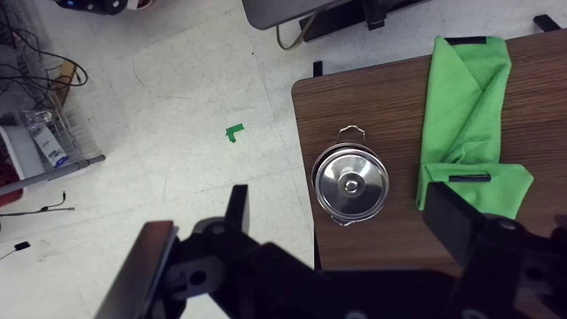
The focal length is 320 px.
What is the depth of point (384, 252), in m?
0.50
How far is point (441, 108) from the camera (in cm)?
42.3
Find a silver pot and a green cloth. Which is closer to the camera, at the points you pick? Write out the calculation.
Silver pot: at (349, 175), depth ≈ 45.4 cm
Green cloth: at (469, 71), depth ≈ 40.9 cm
Depths: 40.9 < 45.4
Answer: green cloth
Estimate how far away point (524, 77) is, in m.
0.41
